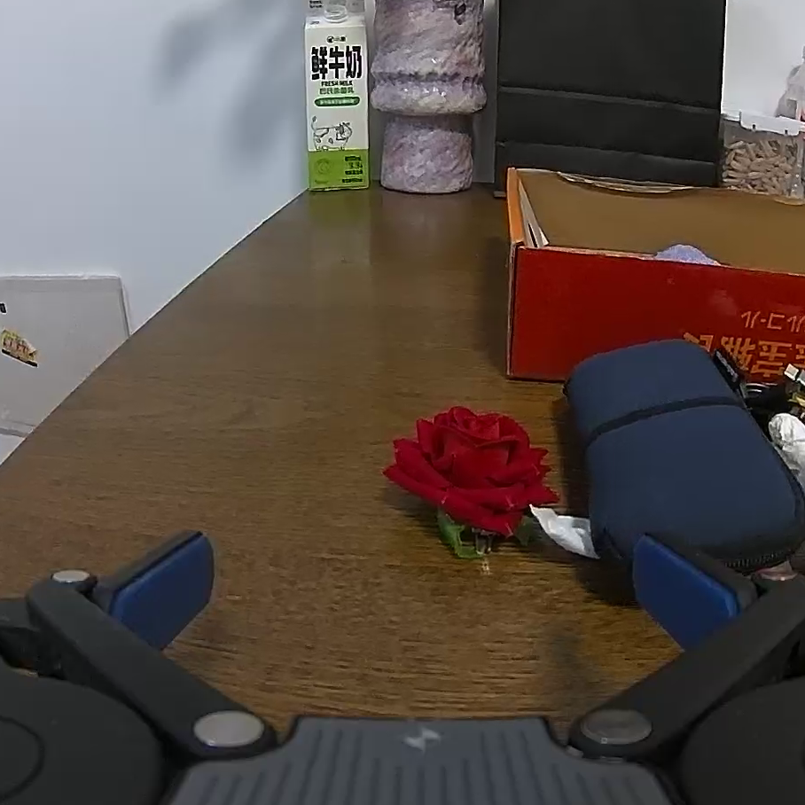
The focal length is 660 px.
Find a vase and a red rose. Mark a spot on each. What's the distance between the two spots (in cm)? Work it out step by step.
Vase: at (427, 65), depth ≈ 67.9 cm
Red rose: at (476, 465), depth ≈ 23.4 cm
Difference in the image plane ≈ 37.2 cm
Depth difference = 67.9 - 23.4 = 44.5 cm
Distance = √(difference in the image plane² + depth difference²) = √(37.2² + 44.5²) = 58.0 cm
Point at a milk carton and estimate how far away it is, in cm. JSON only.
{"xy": [339, 57], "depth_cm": 71.1}
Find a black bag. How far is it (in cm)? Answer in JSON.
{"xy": [609, 21], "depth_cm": 64.6}
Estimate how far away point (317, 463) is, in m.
0.287
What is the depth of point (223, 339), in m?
0.398
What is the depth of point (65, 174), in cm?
91.5
